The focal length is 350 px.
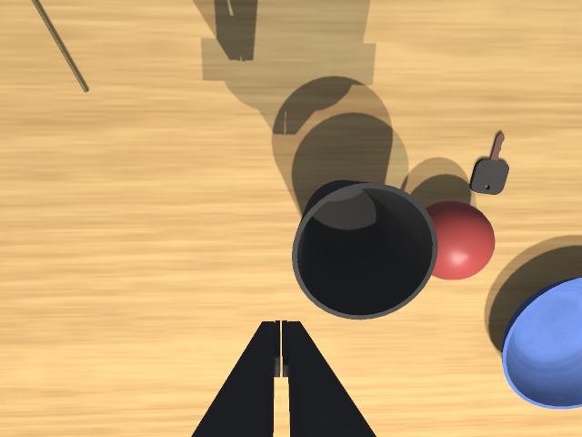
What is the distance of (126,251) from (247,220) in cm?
9.9

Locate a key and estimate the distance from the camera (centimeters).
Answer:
(490, 171), 26.5 centimeters

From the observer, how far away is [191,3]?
0.756 ft

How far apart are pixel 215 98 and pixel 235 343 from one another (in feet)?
0.658

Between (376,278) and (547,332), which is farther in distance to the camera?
(547,332)

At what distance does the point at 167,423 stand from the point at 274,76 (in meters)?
0.317

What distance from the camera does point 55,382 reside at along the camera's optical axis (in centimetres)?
31.0

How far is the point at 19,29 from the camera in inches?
9.12

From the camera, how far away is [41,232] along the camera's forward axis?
0.271 meters

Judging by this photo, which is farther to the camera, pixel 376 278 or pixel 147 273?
pixel 147 273

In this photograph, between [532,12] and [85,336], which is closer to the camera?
[532,12]

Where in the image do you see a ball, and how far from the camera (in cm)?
(460,239), 22.5 cm

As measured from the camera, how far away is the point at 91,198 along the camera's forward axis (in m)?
0.265

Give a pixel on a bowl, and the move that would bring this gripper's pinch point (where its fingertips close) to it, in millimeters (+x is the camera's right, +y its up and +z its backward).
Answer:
(546, 347), offset (230, -72, -179)

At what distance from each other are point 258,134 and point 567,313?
0.301 metres

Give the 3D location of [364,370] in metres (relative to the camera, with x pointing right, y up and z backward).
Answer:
(0.066, -0.137, -0.317)

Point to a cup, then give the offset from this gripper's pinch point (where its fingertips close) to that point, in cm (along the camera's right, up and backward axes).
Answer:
[363, 248], offset (5.9, 1.8, -13.9)

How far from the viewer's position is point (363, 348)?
1.017ft

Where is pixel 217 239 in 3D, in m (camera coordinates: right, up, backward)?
(-0.058, -0.017, -0.277)

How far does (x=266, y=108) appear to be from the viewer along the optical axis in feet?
0.822

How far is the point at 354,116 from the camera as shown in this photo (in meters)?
0.254
